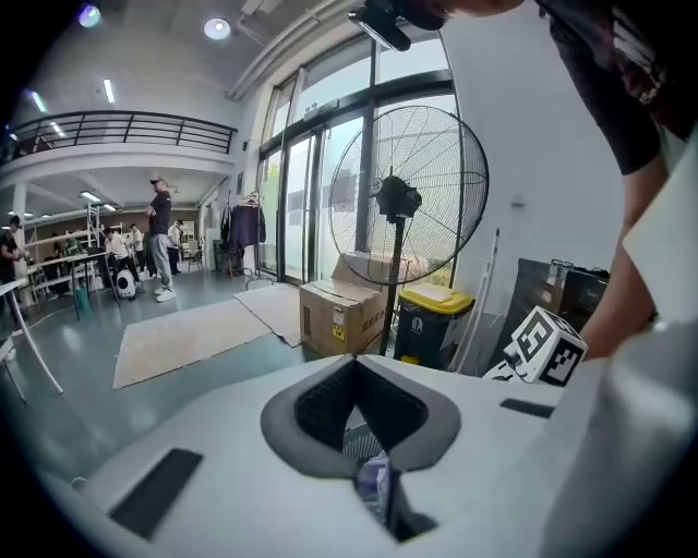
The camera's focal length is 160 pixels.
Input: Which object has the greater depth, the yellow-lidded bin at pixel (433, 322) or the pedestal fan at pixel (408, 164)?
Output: The pedestal fan.
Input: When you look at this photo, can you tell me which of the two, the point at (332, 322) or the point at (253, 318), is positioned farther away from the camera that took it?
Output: The point at (253, 318).
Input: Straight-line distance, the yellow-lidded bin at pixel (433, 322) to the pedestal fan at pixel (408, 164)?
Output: 1.444 m.
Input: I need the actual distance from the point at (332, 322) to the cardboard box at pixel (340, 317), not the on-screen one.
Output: 0.087 m.
